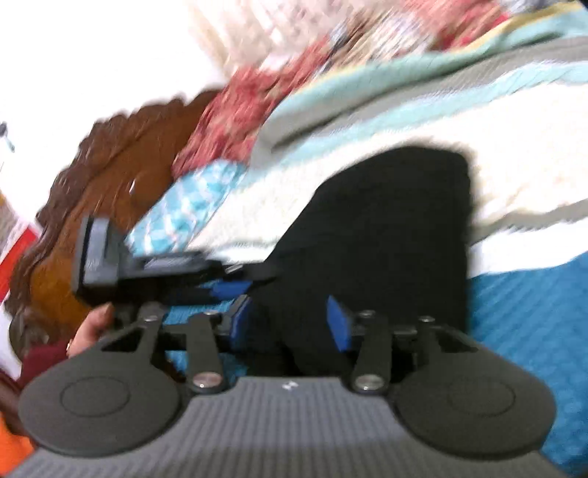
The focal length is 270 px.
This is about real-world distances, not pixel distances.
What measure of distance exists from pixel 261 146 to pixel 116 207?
0.591 m

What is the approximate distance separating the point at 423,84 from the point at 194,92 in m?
1.208

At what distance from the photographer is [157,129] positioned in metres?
1.051

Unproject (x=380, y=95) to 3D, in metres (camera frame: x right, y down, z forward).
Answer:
(0.222, -0.340, 0.571)

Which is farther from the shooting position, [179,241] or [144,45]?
[144,45]

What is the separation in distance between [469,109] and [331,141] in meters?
0.327

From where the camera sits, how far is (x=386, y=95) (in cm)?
55.3

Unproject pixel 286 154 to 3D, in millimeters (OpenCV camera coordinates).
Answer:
(-3, -232, 756)

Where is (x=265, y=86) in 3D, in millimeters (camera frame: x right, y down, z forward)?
(-91, -619, 1015)

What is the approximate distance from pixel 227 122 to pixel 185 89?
51.6cm

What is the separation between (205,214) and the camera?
0.834m

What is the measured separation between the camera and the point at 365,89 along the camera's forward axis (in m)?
0.589

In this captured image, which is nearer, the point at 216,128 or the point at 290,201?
the point at 290,201

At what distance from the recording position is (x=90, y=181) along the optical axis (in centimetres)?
84.9

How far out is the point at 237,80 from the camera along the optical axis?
1.077m

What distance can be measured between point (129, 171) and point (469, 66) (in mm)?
1149

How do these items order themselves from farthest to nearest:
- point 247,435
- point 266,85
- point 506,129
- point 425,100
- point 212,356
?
point 266,85
point 425,100
point 506,129
point 212,356
point 247,435

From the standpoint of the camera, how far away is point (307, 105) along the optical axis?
2.463 ft

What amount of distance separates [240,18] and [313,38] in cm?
44.9

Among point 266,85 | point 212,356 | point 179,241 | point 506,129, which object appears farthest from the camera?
point 266,85

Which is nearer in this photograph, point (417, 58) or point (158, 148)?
point (417, 58)

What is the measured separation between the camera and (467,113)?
307mm

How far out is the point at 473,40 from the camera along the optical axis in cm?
37.8
